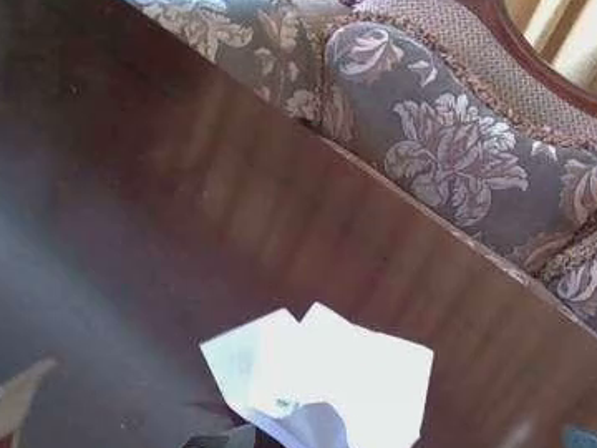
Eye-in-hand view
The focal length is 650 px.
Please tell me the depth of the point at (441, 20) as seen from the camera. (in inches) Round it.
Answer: roughly 59 in
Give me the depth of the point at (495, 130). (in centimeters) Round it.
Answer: roughly 132 cm
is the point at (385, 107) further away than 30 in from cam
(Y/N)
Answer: Y
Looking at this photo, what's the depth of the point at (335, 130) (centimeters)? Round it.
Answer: roughly 145 cm
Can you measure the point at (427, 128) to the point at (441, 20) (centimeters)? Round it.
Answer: roughly 31 cm
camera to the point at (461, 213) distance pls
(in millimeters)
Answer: roughly 1333 mm
